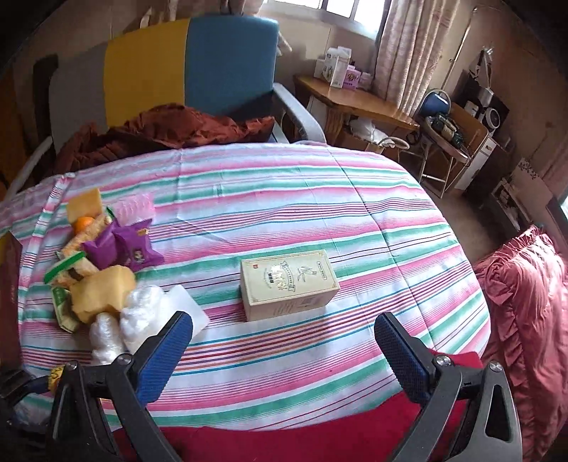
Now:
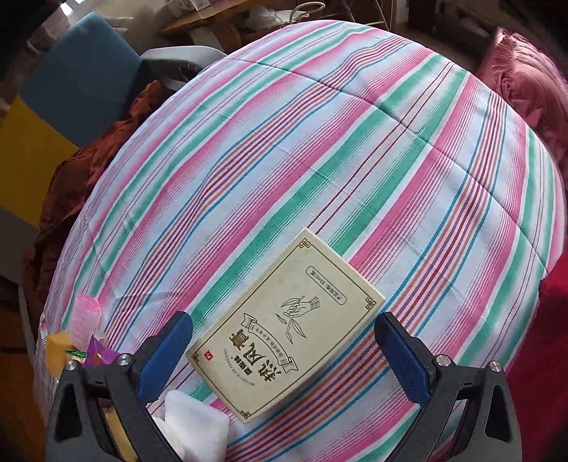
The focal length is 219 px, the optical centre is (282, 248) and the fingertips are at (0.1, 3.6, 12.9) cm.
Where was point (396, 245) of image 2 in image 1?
[350, 292]
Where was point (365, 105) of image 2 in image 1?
[376, 228]
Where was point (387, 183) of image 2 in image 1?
[362, 267]
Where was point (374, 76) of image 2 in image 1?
[393, 217]
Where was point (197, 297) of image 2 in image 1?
[241, 253]
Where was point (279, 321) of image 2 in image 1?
[297, 271]
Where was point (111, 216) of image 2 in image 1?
[205, 175]
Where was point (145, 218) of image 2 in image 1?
[231, 196]
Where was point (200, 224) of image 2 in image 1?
[265, 224]
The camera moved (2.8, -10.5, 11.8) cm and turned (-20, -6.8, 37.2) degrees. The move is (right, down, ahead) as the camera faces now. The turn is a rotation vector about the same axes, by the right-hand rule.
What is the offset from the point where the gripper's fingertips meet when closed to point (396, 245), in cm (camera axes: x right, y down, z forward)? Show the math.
Match in image 1: (350, 292)
Lens distortion: large, but it mostly cancels out here
Without the rotation = (350, 292) rotated by (20, 6.8, -37.2) degrees = (369, 157)
Shift in y = 157 − 245 = -88 px
Pixels from centre = 157 − 248 = -91 px
Depth = (focal length × move down − pixels from centre × move ahead) / shift = (219 × (-10.5) − (-91) × 11.8) / (-88) = (-2299.5 − (-1073.8)) / (-88) = -1225.7 / (-88) = 13.9 cm
Right of the camera ≈ 7.9 cm
Down from the camera ≈ -0.3 cm
Offset = (right, down, depth) − fingertips = (7.9, -0.3, 13.9) − (0.1, 3.6, 12.9) = (7.8, -3.9, 1.0) cm
Is that point where the fingertips would close? no
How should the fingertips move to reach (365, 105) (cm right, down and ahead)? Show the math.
Match in image 1: (376, 228)
Lens distortion: too large to triangulate
Depth ≈ 16.9 cm
Right of the camera ≈ 8.0 cm
Down from the camera ≈ -14.0 cm
Offset = (right, down, depth) − fingertips = (8.0, -14.0, 16.9) − (0.1, 3.6, 12.9) = (7.9, -17.6, 4.0) cm
Is that point where the fingertips would close? no
